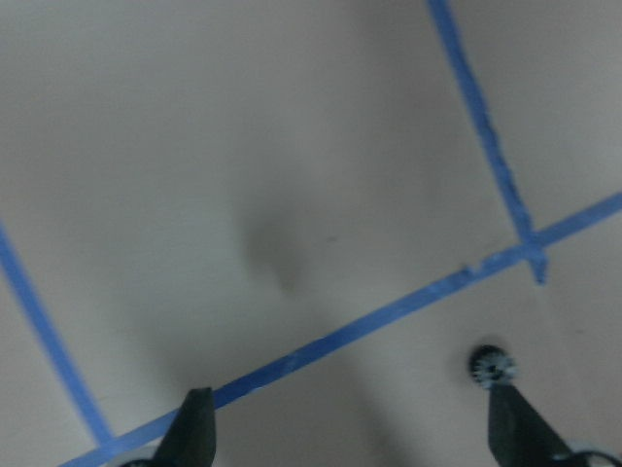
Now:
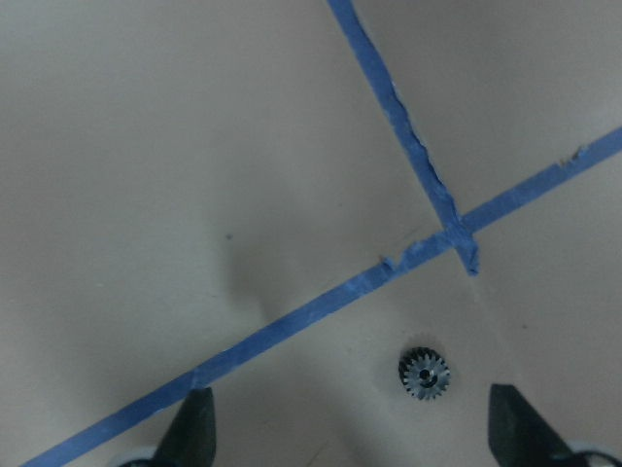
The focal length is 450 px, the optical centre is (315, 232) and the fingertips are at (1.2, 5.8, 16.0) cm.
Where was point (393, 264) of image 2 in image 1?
[472, 271]
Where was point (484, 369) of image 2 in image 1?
[543, 367]
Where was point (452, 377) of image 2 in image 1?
[515, 372]
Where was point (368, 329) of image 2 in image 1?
[445, 327]
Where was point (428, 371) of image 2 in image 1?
[495, 366]
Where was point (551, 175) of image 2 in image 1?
[615, 202]
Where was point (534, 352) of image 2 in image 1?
[587, 354]
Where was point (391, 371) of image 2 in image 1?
[461, 364]
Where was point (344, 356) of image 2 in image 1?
[421, 350]
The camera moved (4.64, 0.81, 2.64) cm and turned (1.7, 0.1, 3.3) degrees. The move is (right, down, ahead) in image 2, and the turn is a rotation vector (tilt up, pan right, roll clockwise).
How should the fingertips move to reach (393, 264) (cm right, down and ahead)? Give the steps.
Same point in image 1: (472, 271)
Lens distortion: small
Corrected for the turn = (472, 271) rotated by (-1.7, -0.1, -3.3) degrees = (474, 275)
Disparity in x = 474 − 393 = 81 px
Pixels from centre = 474 − 315 = 159 px
Depth = (focal length × move right − pixels from centre × move ahead) ÷ disparity = (450 × 4.64 − 159 × 2.64) ÷ 81 = (2088 − 419.76) ÷ 81 = 1668.24 ÷ 81 = 20.6 cm
Right of the camera = (x − centre x) × depth ÷ focal length = (393 − 315) × 20.6 ÷ 450 = 3.6 cm
Down from the camera = (y − centre y) × depth ÷ focal length = (264 − 232) × 20.6 ÷ 450 = 1.5 cm
Offset = (right, down, depth) − fingertips = (3.6, 1.5, 20.6) − (1.2, 5.8, 16.0) = (2.4, -4.3, 4.6) cm
Would closing now pinch that exact spot? no
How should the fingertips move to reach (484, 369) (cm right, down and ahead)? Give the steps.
Same point in image 1: (543, 367)
Lens distortion: small
Corrected for the turn = (543, 367) rotated by (-1.7, -0.1, -3.3) degrees = (552, 368)
Disparity in x = 552 − 484 = 68 px
Pixels from centre = 552 − 315 = 237 px
Depth = (focal length × move right − pixels from centre × move ahead) ÷ disparity = (450 × 4.64 − 237 × 2.64) ÷ 68 = (2088 − 625.68) ÷ 68 = 1462.32 ÷ 68 = 21.5 cm
Right of the camera = (x − centre x) × depth ÷ focal length = (484 − 315) × 21.5 ÷ 450 = 8.1 cm
Down from the camera = (y − centre y) × depth ÷ focal length = (369 − 232) × 21.5 ÷ 450 = 6.5 cm
Offset = (right, down, depth) − fingertips = (8.1, 6.5, 21.5) − (1.2, 5.8, 16.0) = (6.9, 0.7, 5.5) cm
Would closing now pinch that exact spot? no
